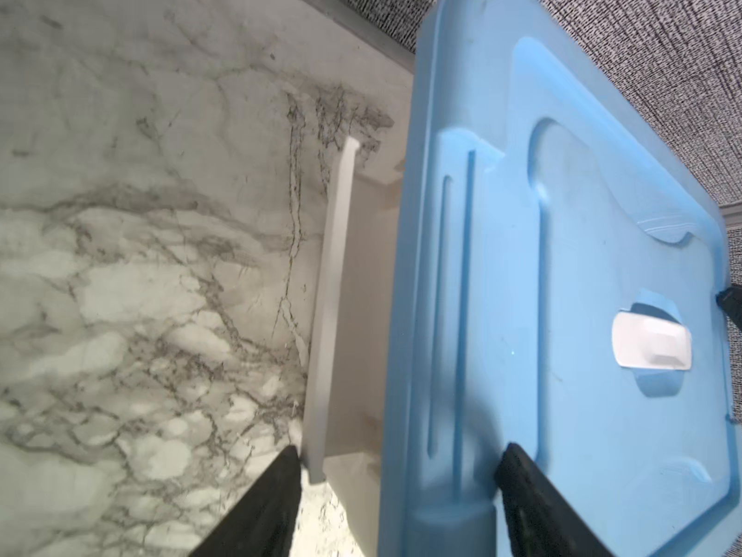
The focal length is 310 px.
Depth reading at the blue lid?
Maybe 13 cm.
how do i move the hand so it points straight at the blue lid, left/right and up/down
Approximately 7 cm right and 5 cm up.
